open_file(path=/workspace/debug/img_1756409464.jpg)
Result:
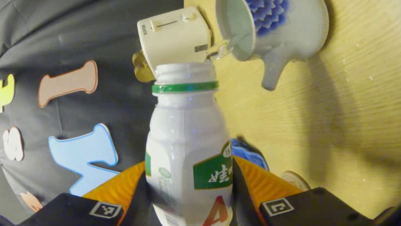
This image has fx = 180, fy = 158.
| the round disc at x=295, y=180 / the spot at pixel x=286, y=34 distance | 245 mm |
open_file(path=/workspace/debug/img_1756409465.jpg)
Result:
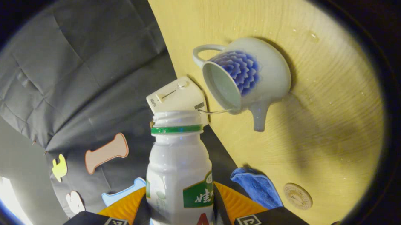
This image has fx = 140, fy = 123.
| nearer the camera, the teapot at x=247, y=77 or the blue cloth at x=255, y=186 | the teapot |
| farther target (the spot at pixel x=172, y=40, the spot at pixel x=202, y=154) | the spot at pixel x=172, y=40 |
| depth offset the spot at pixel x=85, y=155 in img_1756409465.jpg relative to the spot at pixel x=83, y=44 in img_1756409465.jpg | 145 mm |
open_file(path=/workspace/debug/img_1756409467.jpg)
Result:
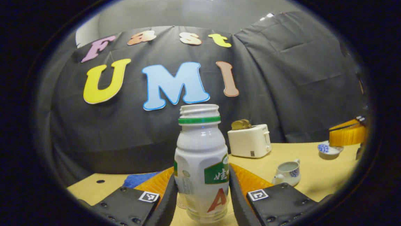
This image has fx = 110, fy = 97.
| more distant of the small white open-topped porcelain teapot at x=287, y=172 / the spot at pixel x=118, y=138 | the spot at pixel x=118, y=138 |
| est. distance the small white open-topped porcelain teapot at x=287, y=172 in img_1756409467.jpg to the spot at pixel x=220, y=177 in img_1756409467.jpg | 217 mm |
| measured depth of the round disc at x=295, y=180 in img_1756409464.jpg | 231 mm |
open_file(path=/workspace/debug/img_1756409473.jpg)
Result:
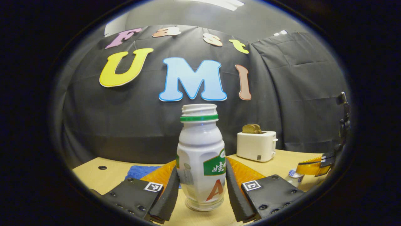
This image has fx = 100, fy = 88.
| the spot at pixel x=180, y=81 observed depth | 497 mm |
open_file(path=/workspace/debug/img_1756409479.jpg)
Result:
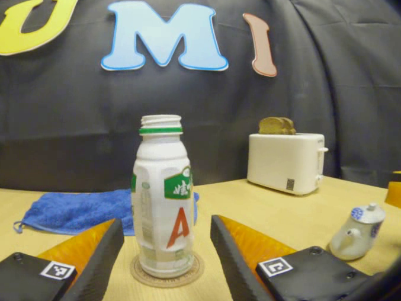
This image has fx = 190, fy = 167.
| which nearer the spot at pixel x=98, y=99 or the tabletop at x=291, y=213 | the tabletop at x=291, y=213 |
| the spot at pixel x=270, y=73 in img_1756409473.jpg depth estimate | 774 mm |
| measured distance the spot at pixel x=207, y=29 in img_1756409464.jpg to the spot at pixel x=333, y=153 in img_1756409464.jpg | 364 mm |
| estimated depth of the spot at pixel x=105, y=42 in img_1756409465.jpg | 472 mm |
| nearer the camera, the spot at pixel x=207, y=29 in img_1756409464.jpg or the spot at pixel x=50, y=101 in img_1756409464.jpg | the spot at pixel x=207, y=29 in img_1756409464.jpg |
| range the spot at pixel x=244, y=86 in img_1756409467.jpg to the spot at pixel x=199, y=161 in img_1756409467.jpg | 907 mm |
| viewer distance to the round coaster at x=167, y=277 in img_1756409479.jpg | 178 mm |
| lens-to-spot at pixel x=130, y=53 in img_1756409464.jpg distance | 585 mm |
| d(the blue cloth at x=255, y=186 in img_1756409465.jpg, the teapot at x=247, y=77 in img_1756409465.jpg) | 414 mm |
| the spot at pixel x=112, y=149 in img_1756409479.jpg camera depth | 465 mm |
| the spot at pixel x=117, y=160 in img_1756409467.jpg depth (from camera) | 436 mm |
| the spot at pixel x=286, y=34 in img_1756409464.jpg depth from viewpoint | 92 mm |
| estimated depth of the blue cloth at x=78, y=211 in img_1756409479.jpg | 286 mm |
